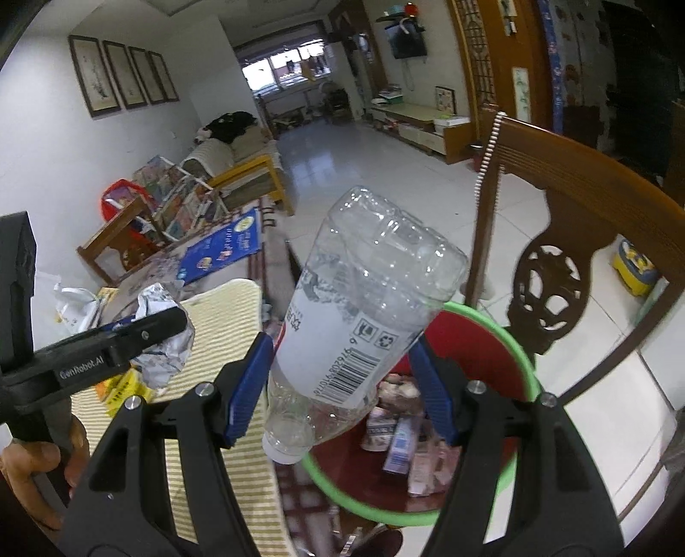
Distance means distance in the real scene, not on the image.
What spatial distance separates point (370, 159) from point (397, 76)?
1.478 metres

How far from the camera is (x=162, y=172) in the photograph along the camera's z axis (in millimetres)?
1517

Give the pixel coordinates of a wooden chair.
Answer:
(569,214)

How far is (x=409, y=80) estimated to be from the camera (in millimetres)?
2670

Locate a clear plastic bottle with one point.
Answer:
(364, 317)

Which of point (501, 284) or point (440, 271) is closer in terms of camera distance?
point (440, 271)

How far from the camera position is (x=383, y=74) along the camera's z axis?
3.160 m

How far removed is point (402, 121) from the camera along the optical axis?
2752mm

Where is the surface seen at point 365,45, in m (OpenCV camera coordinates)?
(0.390, -3.415, 2.958)

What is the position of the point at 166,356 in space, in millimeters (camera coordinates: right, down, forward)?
(-123, 62, 149)

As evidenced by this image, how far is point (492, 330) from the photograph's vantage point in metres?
0.248

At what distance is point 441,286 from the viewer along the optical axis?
8.7 cm

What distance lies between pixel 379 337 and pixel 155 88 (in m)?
3.079

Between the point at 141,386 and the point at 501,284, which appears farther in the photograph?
the point at 501,284

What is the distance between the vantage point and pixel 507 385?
0.221 meters

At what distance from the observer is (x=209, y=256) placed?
2.016 feet

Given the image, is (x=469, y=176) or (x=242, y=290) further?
(x=469, y=176)

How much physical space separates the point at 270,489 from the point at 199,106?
4.061 metres

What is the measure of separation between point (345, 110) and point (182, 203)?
404.4 cm
